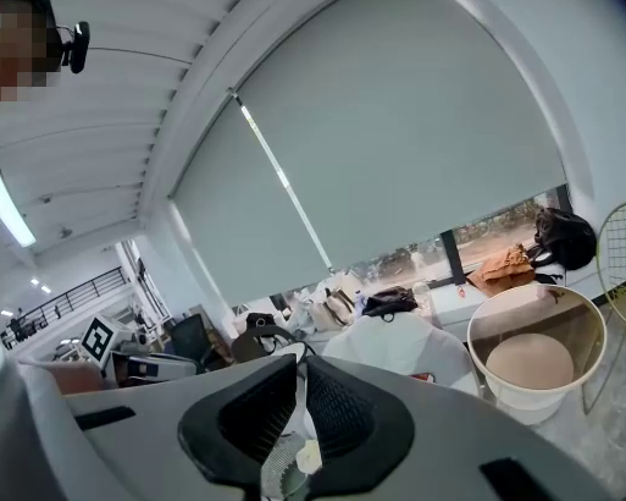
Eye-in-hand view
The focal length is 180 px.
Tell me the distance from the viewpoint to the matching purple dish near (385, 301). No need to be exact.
I can't see the matching purple dish here.
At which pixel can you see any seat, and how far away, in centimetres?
(398, 345), 86 cm
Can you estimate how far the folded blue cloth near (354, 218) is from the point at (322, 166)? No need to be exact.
I don't see any folded blue cloth in this image.
